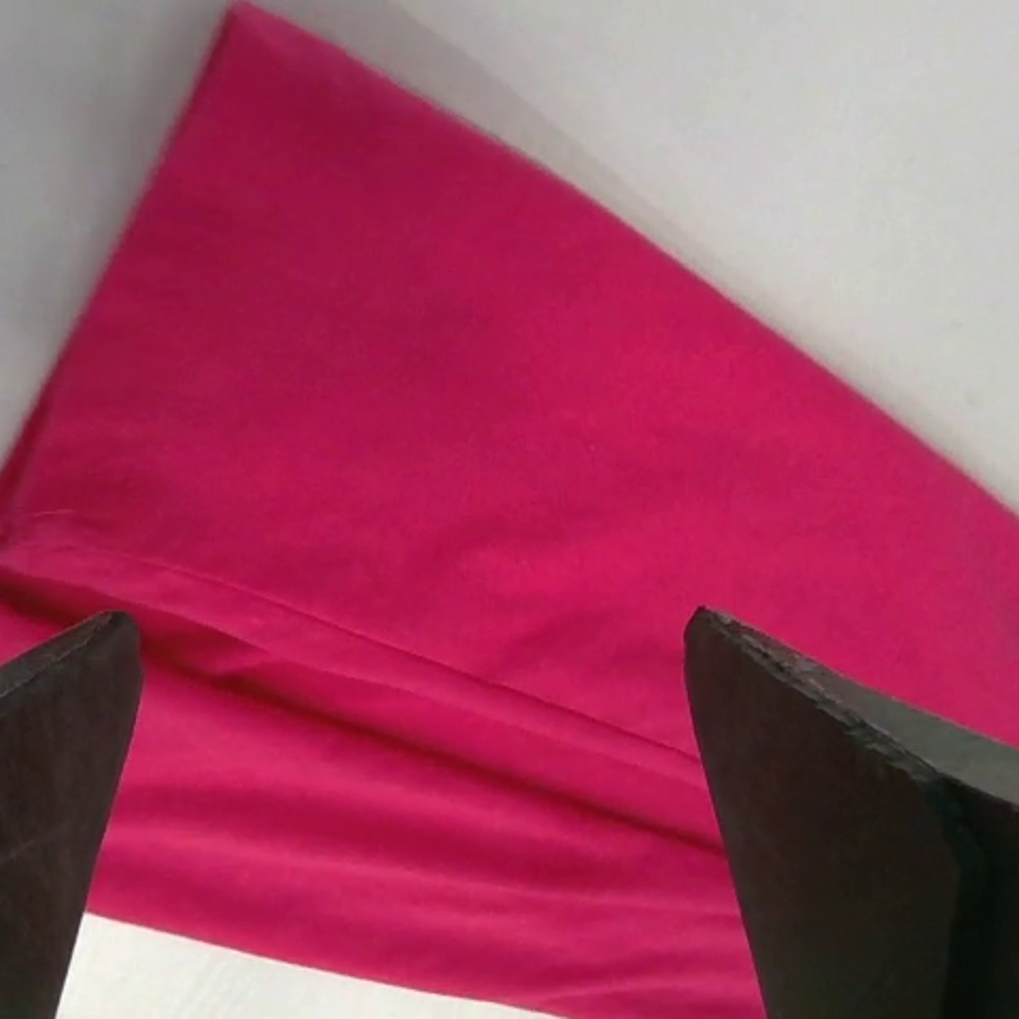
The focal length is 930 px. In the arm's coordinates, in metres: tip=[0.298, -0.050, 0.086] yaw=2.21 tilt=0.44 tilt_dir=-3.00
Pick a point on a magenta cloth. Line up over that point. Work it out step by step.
Magenta cloth: at (423, 444)
Spot straight below the gripper: (352, 451)
Offset right in the picture ≈ 0.016 m
Offset up in the picture ≈ 0.000 m
Picture right, in the arm's axes = (cos(yaw), sin(yaw)) = (cos(2.21), sin(2.21)) = (-0.597, 0.803)
Picture up, in the arm's axes = (-sin(yaw), cos(yaw)) = (-0.803, -0.597)
Move = offset right · picture right + offset up · picture up = 0.016 · (-0.597, 0.803) + 0.000 · (-0.803, -0.597) = (-0.010, 0.013) m
Goal = tip + move = (0.298, -0.050) + (-0.010, 0.013) = (0.288, -0.037) m
Length of the move = √((-0.010)² + 0.013²) = 0.016 m
Lined up already (within 0.02 m)? 0.016 < 0.02, so yes
